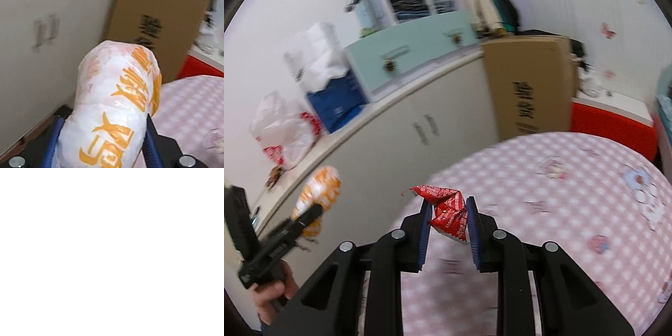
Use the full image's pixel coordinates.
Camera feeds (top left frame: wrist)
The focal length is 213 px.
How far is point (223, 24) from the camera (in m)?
1.434
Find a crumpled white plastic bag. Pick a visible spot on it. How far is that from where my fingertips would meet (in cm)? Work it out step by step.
Where the fingertips would meet: pixel (99, 122), depth ≈ 13.1 cm
Crumpled white plastic bag: pixel (116, 127), depth ≈ 9.2 cm
Ahead = object depth - fingertip depth = 9.2 - 13.1 = -3.9 cm
Right of the fingertips ≈ 0.8 cm
Down from the fingertips ≈ -0.8 cm
Distance = sqrt(ahead^2 + right^2 + down^2) = sqrt((-3.9)^2 + 0.8^2 + (-0.8)^2) = 4.1 cm
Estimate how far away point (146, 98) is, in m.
0.108
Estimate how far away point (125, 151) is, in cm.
8.9
